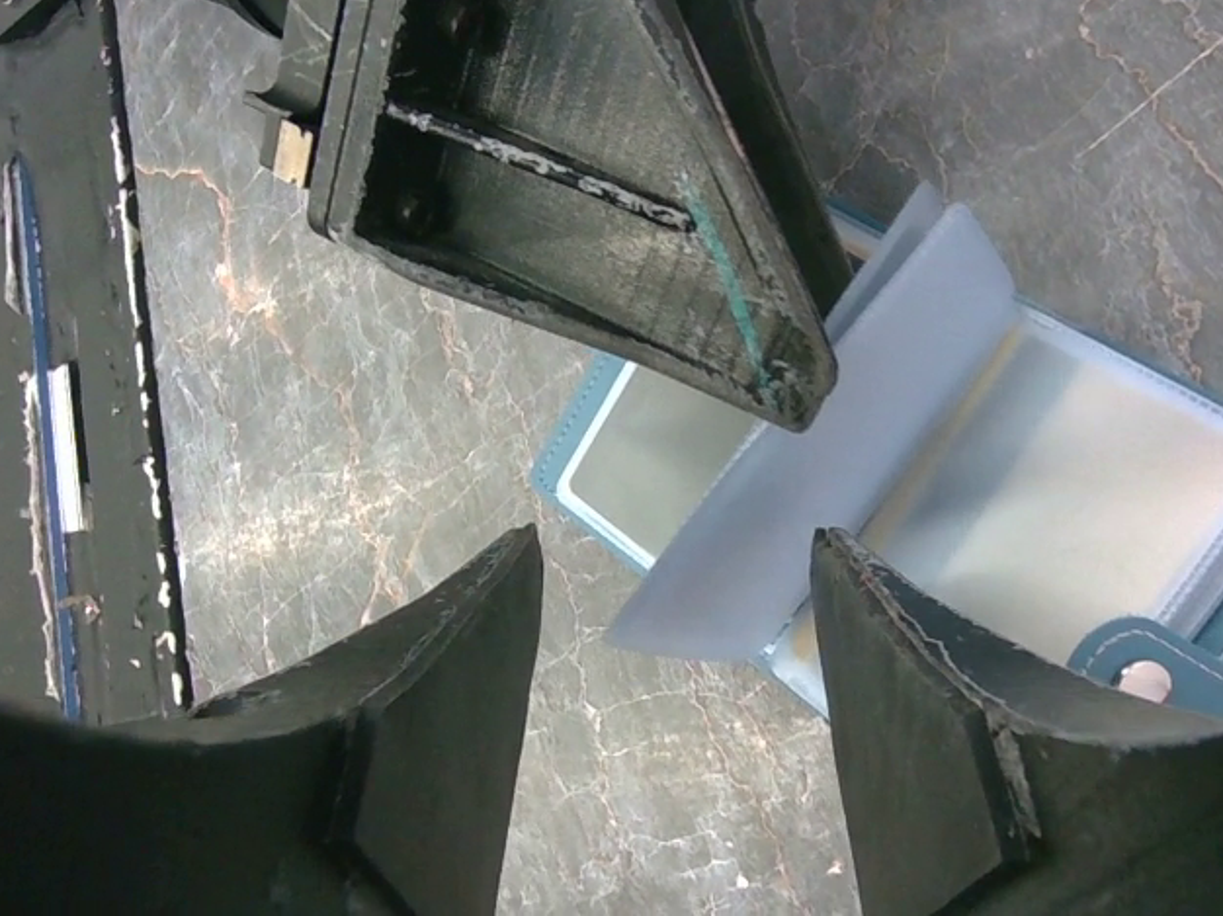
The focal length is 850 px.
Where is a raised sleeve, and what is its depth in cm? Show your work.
Pixel: (856, 469)
Edge pixels: (670, 655), (991, 246)
Apparent size = √((991 - 670)² + (655 - 246)²) = 520 px
Actual size ≈ 10.0 cm
Distance from the camera = focal length × actual size / apparent size = 850 × 10.0 / 520 = 16.3 cm
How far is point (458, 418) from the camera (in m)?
0.252
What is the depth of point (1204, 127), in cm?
17.2
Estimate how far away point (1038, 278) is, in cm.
18.4
